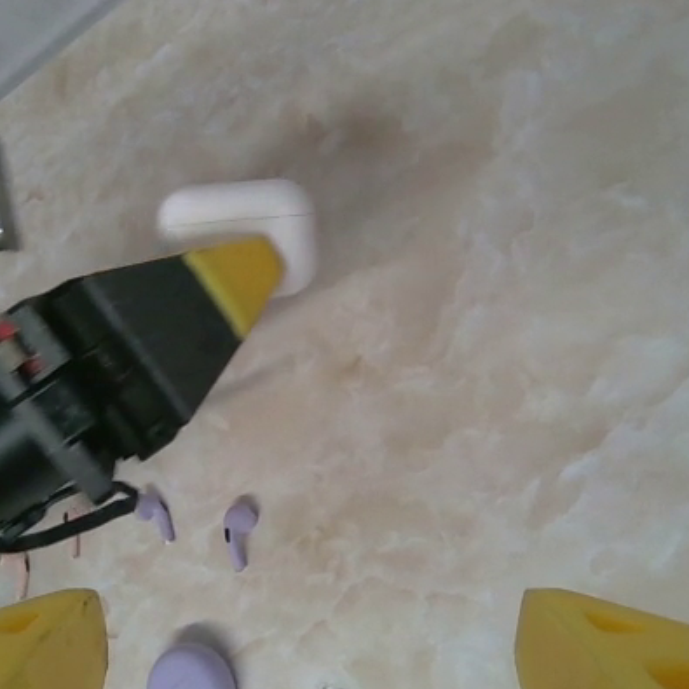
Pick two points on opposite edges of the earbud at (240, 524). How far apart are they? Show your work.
Actual span ≈ 3.6 cm
Endpoints: (240, 497), (240, 569)
Apparent span = 569 − 497 = 72 px
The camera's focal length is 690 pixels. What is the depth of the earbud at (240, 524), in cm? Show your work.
Distance from the camera = focal length × actual span ÷ apparent span = 690 × 3.6 ÷ 72 = 34.5 cm
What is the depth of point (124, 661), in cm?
38.0
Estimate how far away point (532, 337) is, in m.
0.305
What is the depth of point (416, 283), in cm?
34.0
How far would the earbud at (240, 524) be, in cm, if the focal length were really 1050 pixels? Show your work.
Distance from the camera = focal length × actual span ÷ apparent span = 1050 × 3.6 ÷ 72 = 52.5 cm
